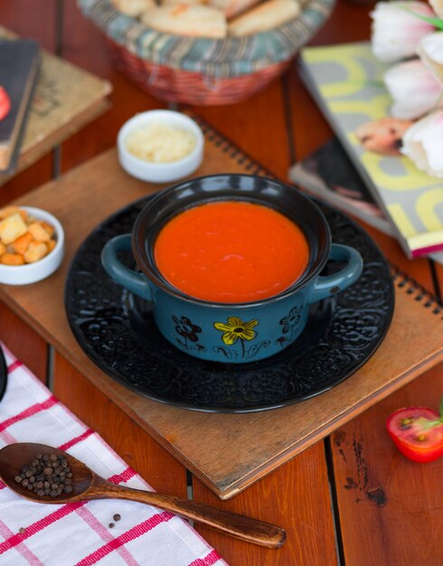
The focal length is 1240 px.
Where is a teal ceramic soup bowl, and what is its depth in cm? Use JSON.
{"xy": [231, 318], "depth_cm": 87.5}
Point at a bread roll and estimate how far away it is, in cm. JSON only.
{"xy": [187, 21], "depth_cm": 111.0}
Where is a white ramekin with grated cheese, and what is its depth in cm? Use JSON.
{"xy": [160, 146], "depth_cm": 109.0}
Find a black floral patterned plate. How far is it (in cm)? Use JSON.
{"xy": [228, 383], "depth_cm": 90.1}
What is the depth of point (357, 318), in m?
0.947
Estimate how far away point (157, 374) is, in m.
0.905
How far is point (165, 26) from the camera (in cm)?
111.1
